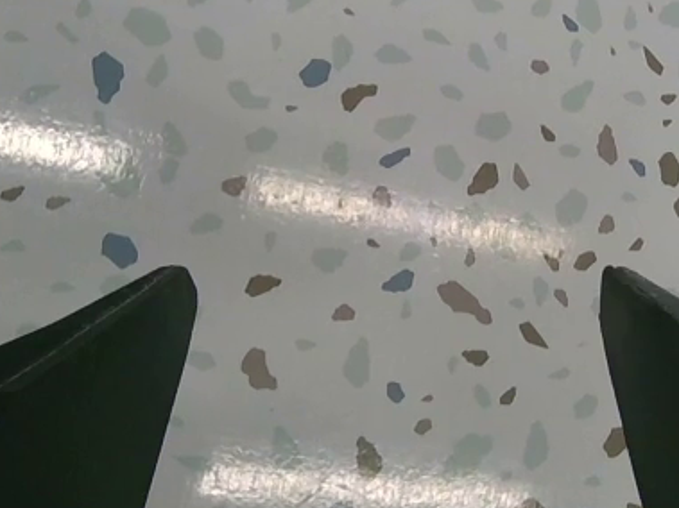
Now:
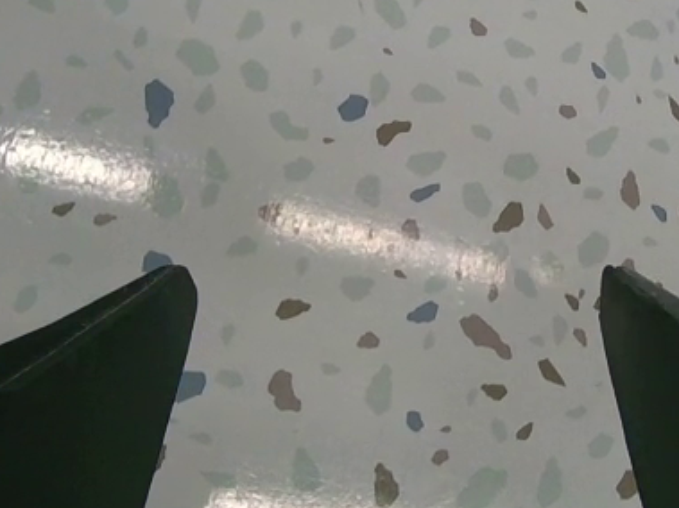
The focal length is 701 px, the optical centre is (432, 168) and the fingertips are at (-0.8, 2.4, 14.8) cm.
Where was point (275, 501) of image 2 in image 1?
[255, 482]
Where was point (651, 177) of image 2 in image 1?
[628, 131]
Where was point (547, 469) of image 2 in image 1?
[532, 432]
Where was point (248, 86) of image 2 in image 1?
[202, 55]
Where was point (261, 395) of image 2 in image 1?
[234, 375]
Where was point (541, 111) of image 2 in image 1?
[513, 68]
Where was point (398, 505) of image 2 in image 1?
[382, 477]
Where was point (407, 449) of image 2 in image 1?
[389, 421]
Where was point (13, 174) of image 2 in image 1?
out of view
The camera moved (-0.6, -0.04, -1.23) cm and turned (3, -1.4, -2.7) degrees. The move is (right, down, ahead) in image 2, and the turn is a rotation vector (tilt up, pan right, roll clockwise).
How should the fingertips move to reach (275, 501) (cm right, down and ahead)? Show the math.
Match in image 1: (255, 482)
Lens distortion: small
Without the rotation = (255, 482) rotated by (-3, 1.4, 2.7) degrees = (253, 516)
Parallax in x = 253 - 275 = -22 px
Pixels from centre = 253 - 432 = -179 px
Depth = (focal length * move right - pixels from centre * move ahead) / parallax = (701 * (-0.6) - (-179) * (-1.23)) / (-22) = (-420.6 - 220.17) / (-22) = -640.77 / (-22) = 29.1 cm
Right of the camera ~ -6.6 cm
Down from the camera ~ 14.0 cm
Offset = (right, down, depth) - fingertips = (-6.6, 14.0, 29.1) - (-0.8, 2.4, 14.8) = (-5.8, 11.6, 14.3) cm
Would the fingertips close on that exact spot? no
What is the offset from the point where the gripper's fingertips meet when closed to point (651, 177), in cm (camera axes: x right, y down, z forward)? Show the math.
Match in image 1: (628, 131)
Lens distortion: small
Without the rotation = (628, 131) rotated by (-3, 1.4, 2.7) degrees = (647, 177)
Parallax in x = 647 - 651 = -4 px, too small to triangulate
Depth ~ 38.5 cm
Right of the camera = (x - centre x) * depth / focal length = (651 - 432) * 38.5 / 701 = 12.0 cm
Down from the camera = (y - centre y) * depth / focal length = (177 - 168) * 38.5 / 701 = 0.5 cm
Offset = (right, down, depth) - fingertips = (12.0, 0.5, 38.5) - (-0.8, 2.4, 14.8) = (12.8, -1.9, 23.7) cm
Would the fingertips close on that exact spot? no
